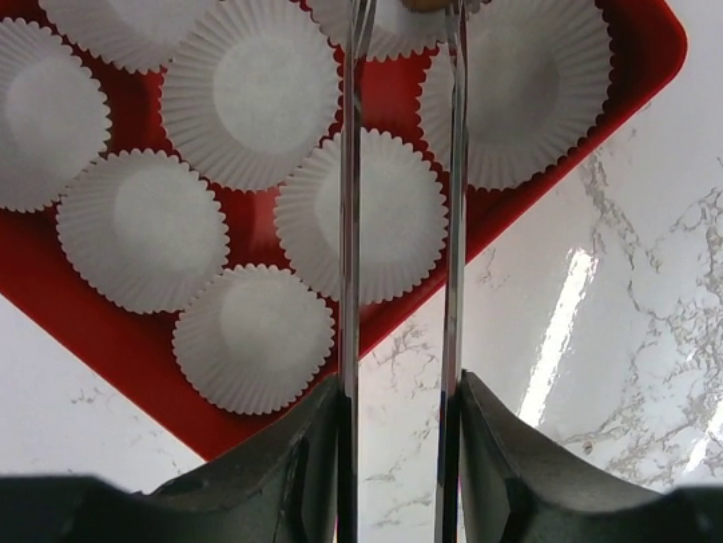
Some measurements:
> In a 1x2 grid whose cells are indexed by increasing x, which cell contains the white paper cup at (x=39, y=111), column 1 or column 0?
column 0
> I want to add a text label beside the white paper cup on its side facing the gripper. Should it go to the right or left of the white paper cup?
right
